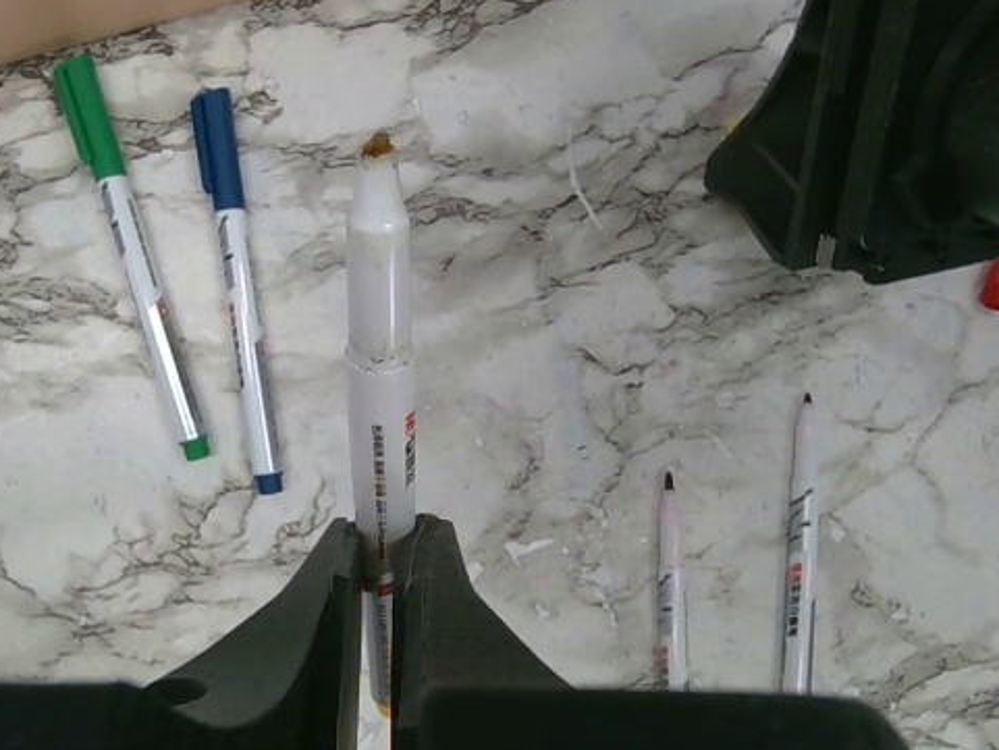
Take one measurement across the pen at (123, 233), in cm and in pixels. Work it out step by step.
Real size: about 13.8 cm
Opposite edges: (70, 61), (193, 460)
Apparent size = sqrt((193 - 70)^2 + (460 - 61)^2) = 418 px
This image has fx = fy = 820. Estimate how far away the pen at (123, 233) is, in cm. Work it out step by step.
Depth = focal length * real size / apparent size = 820 * 13.8 / 418 = 27.1 cm
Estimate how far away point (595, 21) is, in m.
0.299
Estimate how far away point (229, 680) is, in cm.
7.7
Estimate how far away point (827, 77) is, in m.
0.210
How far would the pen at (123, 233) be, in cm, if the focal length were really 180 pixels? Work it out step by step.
Depth = focal length * real size / apparent size = 180 * 13.8 / 418 = 5.9 cm
